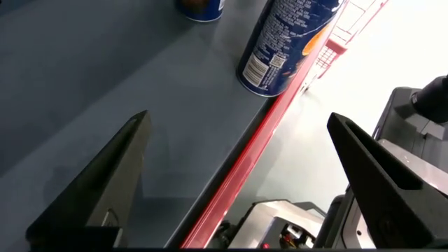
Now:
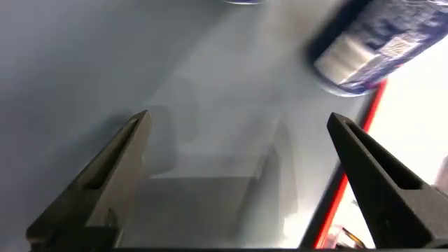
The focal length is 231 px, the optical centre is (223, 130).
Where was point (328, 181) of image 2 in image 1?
[248, 126]
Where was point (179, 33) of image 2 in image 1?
[156, 38]
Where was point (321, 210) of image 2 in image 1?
[243, 142]
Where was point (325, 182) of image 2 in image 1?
[246, 125]
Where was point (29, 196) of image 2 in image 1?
[54, 122]
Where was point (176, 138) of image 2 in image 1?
[150, 96]
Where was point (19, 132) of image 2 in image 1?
[48, 87]
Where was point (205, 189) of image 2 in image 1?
[167, 124]
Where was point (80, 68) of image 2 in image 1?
[89, 54]
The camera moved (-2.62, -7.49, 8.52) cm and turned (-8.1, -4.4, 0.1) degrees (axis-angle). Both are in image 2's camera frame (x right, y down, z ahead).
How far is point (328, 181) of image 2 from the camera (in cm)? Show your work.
Same point in image 1: (248, 126)
Lens distortion: small
With the camera's turn undone = (248, 126) rotated by (8.1, 4.4, -0.1) degrees = (267, 93)
Shift in y = 93 - 181 = -88 px
Pixels from centre = 93 - 130 = -37 px
Depth = (focal length × move down - pixels from centre × move ahead) / shift = (231 × (-7.49) - (-37) × 8.52) / (-88) = (-1730.19 - (-315.24)) / (-88) = -1414.95 / (-88) = 16.1 cm
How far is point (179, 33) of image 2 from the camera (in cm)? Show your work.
Same point in image 1: (156, 38)
Lens distortion: small
With the camera's turn undone = (156, 38) rotated by (8.1, 4.4, -0.1) degrees = (171, 0)
Shift in y = 0 - 33 = -33 px
Pixels from centre = 0 - 130 = -130 px
Depth = (focal length × move down - pixels from centre × move ahead) / shift = (231 × (-7.49) - (-130) × 8.52) / (-33) = (-1730.19 - (-1107.6)) / (-33) = -622.59 / (-33) = 18.9 cm
